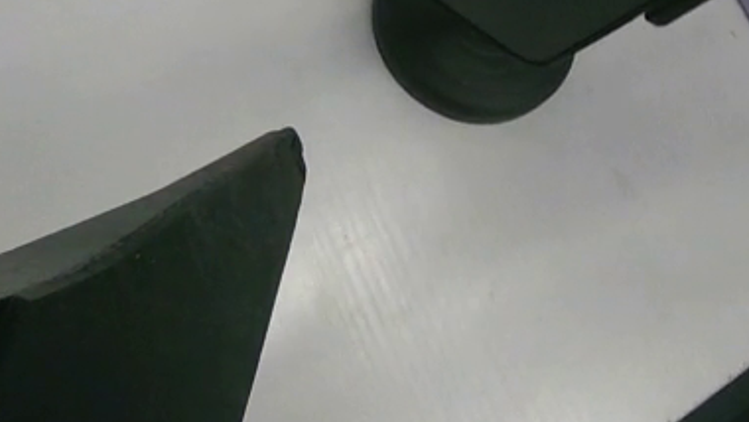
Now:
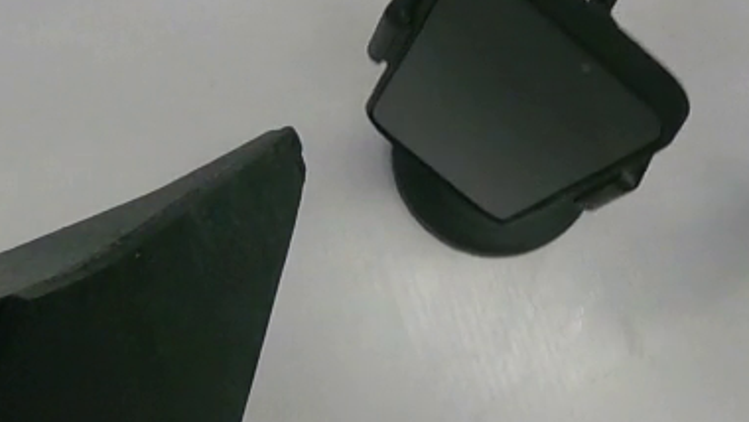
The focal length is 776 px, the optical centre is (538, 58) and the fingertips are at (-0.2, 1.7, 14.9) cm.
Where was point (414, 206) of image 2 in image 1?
[408, 78]
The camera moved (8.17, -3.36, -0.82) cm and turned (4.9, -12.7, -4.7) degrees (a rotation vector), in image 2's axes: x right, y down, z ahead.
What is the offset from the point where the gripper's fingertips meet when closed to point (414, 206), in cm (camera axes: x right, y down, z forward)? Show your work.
In image 1: (408, 78)
Lens distortion: small
With the camera's turn undone = (408, 78) rotated by (-4.9, 12.7, 4.7) degrees = (577, 141)
Shift in x = 577 - 414 = 163 px
Pixels from centre = 577 - 538 = 39 px
Depth = (focal length × move right - pixels from centre × move ahead) / shift = (776 × 8.17 - 39 × (-0.82)) / 163 = (6339.92 - (-31.98)) / 163 = 6371.9 / 163 = 39.1 cm
Right of the camera = (x - centre x) × depth / focal length = (414 - 538) × 39.1 / 776 = -6.2 cm
Down from the camera = (y - centre y) × depth / focal length = (206 - 58) × 39.1 / 776 = 7.5 cm
From the fingertips = (right, down, depth) - fingertips = (-6.2, 7.5, 39.1) - (-0.2, 1.7, 14.9) = (-6.0, 5.8, 24.2) cm
If I closed now, would that point be between the fingertips? no
